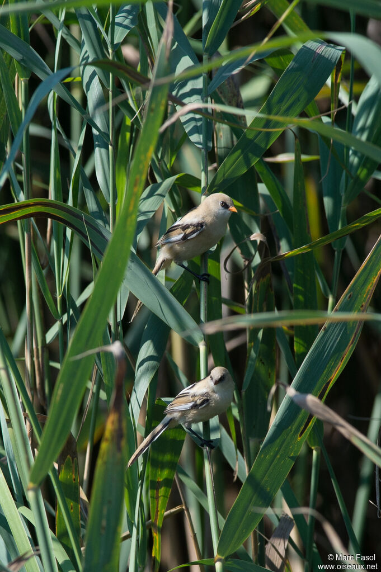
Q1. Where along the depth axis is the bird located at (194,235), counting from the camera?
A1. 33 inches

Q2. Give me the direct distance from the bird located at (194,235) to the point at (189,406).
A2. 7 inches

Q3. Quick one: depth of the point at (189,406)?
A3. 30 inches

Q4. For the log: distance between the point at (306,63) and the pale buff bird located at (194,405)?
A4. 13 inches

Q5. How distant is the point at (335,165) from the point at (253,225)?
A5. 5 inches

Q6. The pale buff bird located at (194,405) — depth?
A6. 30 inches

